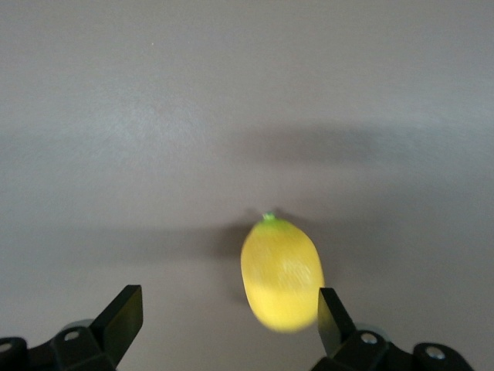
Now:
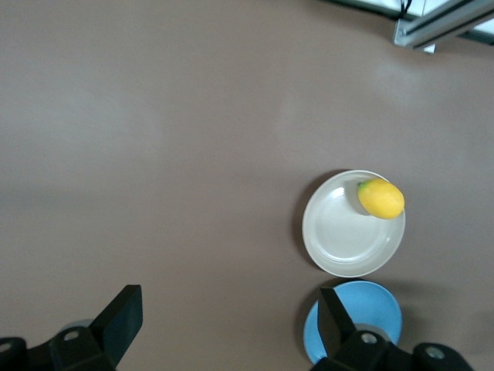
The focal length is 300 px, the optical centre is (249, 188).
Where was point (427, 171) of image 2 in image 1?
out of view
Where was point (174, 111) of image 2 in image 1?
[310, 119]
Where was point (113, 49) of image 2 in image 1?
[183, 17]
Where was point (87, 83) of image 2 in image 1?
[146, 93]
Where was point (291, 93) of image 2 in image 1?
out of view
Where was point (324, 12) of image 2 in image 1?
out of view
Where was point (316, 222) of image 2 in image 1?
out of view
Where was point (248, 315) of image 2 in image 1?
out of view
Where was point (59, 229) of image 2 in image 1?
[134, 349]
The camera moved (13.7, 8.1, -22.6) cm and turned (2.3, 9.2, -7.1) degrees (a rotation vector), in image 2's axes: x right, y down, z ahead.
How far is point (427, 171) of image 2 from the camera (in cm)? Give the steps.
Same point in image 1: out of view, so can't triangulate
Estimated depth ≈ 56.9 cm
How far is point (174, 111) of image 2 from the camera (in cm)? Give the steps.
Same point in image 1: (310, 119)
Lens distortion: small
With the camera's turn undone = (310, 119) rotated by (-2.3, -9.2, 7.1) degrees = (268, 138)
Shift in x = 268 - 174 = 94 px
Pixels from centre = 268 - 249 = 19 px
Depth = (focal length * move right - pixels from centre * move ahead) / shift = (300 * 13.7 - 19 * (-22.6)) / 94 = (4110 - (-429.4)) / 94 = 4539.4 / 94 = 48.3 cm
